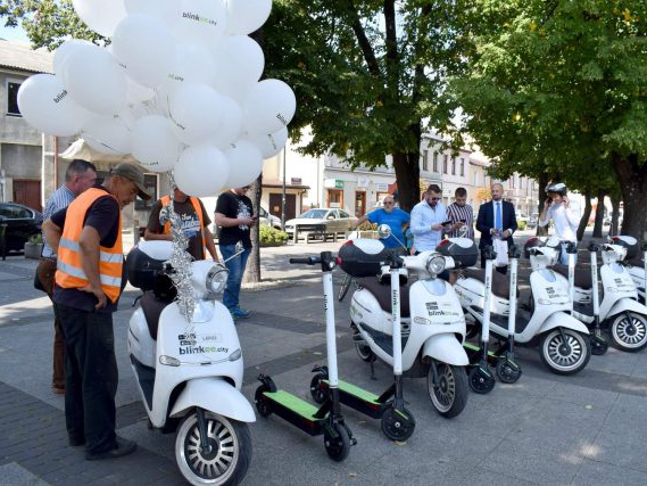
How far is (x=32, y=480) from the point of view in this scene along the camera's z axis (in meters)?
3.50

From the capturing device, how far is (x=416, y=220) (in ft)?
26.4

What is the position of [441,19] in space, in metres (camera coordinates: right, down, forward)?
(2.86, -5.38, 14.13)

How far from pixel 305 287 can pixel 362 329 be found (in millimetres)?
5957

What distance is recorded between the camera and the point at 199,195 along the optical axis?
12.4 ft

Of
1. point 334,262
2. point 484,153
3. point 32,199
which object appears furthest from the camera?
point 32,199

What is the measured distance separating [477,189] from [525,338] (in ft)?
208

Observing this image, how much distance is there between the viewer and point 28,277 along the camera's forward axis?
11782 mm

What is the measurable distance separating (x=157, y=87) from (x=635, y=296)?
6153 mm

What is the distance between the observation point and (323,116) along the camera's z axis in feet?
35.8

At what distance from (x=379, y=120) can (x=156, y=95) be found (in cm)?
900

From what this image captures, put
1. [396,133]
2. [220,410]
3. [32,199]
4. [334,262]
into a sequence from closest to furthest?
1. [220,410]
2. [334,262]
3. [396,133]
4. [32,199]

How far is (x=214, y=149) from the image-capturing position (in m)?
3.73

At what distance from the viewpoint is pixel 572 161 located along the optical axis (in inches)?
540

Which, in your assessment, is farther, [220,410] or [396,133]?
[396,133]

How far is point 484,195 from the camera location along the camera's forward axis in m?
59.5

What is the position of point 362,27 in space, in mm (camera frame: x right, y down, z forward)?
(943, -5240, 14295)

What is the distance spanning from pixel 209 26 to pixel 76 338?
215 centimetres

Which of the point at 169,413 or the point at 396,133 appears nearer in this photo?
the point at 169,413

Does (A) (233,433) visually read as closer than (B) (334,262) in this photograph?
Yes

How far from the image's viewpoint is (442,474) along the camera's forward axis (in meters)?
3.71

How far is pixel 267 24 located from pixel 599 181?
2048 cm

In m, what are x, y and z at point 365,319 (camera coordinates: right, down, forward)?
(0.39, 0.71, 5.44)
